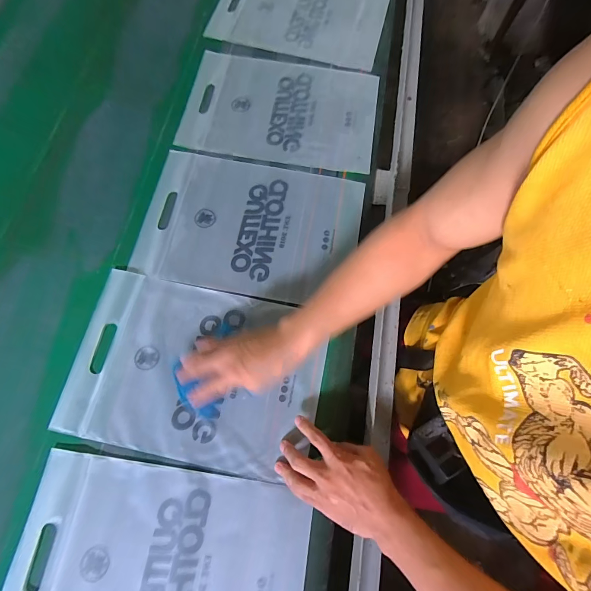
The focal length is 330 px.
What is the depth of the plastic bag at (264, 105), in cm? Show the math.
Edge pixels: (187, 101), (374, 129)
Real size ≈ 37.5 cm
Size in the image = √((374 − 187)² + (129 − 101)²) = 189 px
Depth = focal length × real size / size in the image = 330 × 37.5 / 189 = 65.5 cm
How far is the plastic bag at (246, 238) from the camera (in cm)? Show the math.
Edge pixels: (148, 209), (353, 247)
Real size ≈ 36.7 cm
Size in the image = √((353 − 148)² + (247 − 209)²) = 208 px
Depth = focal length × real size / size in the image = 330 × 36.7 / 208 = 58.2 cm
